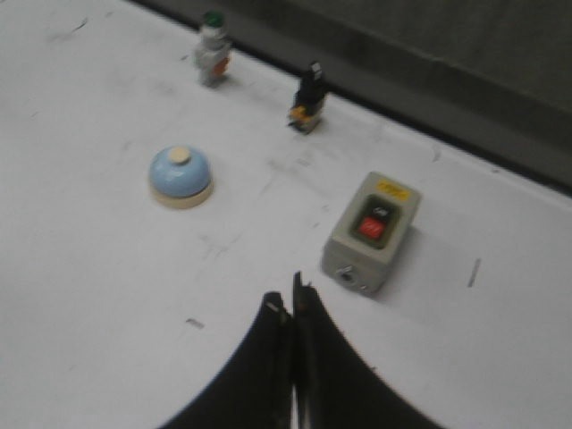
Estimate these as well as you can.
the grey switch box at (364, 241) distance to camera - 14.2 inches.
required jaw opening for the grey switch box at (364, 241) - 2.1 inches.
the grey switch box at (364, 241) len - 4.3 inches.
